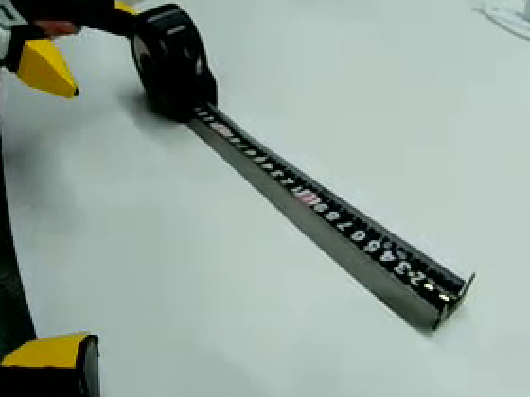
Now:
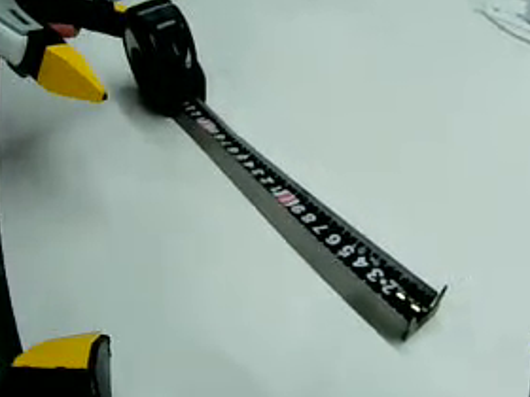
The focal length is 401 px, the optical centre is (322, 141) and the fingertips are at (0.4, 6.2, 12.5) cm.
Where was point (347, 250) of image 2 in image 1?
[373, 245]
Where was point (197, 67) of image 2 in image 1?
[207, 72]
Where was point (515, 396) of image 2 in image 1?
[526, 395]
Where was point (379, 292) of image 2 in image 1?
[408, 283]
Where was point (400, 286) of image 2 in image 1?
[428, 277]
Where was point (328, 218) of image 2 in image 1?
[352, 215]
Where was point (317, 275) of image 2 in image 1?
[343, 270]
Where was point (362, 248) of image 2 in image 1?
[388, 243]
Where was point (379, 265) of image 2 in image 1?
[406, 258]
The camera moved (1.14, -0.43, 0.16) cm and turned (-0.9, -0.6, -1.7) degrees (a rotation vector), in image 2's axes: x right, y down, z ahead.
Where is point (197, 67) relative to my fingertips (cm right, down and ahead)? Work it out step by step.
In image 1: (207, 72)
Lens distortion: too large to triangulate
Depth ~ 29.9 cm
Right of the camera ~ -9.7 cm
Down from the camera ~ -5.8 cm
Offset = (right, down, depth) - fingertips = (-9.7, -5.8, 29.9) - (0.4, 6.2, 12.5) = (-10.1, -12.0, 17.4) cm
Between the fingers? no
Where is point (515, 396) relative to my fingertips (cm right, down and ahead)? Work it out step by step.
In image 1: (526, 395)
Lens distortion: too large to triangulate
Depth ~ 13.2 cm
Right of the camera ~ 8.3 cm
Down from the camera ~ 10.9 cm
Offset = (right, down, depth) - fingertips = (8.3, 10.9, 13.2) - (0.4, 6.2, 12.5) = (7.9, 4.7, 0.7) cm
Between the fingers? no
